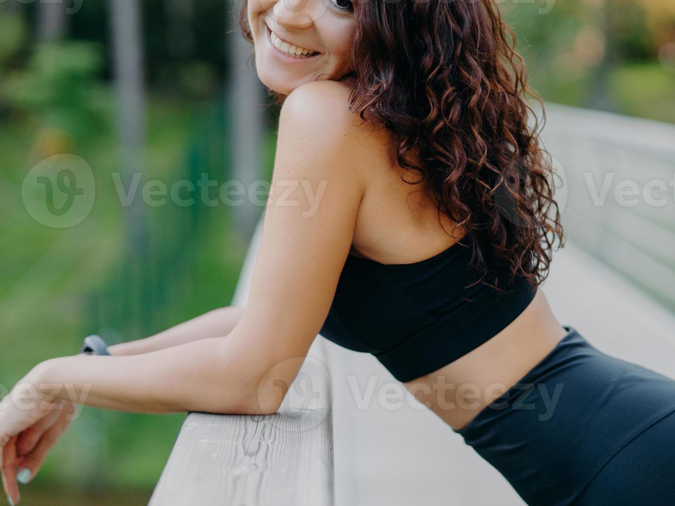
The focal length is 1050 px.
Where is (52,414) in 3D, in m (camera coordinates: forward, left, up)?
(1.54, 0.41, -0.23)

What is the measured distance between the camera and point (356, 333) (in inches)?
57.1

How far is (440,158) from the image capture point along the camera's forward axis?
4.56 ft

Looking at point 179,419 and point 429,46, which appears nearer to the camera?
point 429,46

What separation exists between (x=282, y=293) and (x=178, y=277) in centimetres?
1095

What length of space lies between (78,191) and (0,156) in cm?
147

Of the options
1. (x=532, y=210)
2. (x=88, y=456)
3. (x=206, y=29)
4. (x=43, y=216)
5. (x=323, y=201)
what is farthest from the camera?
(x=206, y=29)

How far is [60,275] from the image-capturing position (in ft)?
44.8

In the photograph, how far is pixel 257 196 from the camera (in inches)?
556

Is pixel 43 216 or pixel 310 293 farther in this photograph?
pixel 43 216

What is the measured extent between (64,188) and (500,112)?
1588 cm

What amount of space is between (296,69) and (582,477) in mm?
680

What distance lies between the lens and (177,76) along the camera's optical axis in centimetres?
1935

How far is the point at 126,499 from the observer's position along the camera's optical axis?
9369mm

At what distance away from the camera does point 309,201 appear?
4.24 ft

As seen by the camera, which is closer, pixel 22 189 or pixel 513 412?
pixel 513 412

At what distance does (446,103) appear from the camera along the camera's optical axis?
4.60 ft

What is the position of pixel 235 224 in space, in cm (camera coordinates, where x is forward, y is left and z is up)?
(1511, 147, 41)

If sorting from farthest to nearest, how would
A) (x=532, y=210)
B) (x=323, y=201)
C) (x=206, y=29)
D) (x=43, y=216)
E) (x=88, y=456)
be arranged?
1. (x=206, y=29)
2. (x=43, y=216)
3. (x=88, y=456)
4. (x=532, y=210)
5. (x=323, y=201)

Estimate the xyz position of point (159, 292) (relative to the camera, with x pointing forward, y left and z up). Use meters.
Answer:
(10.94, 1.85, -0.41)

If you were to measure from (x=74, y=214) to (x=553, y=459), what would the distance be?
15038mm

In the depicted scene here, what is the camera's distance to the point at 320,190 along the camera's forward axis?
1.30 metres

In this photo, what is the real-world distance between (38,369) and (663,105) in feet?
66.8
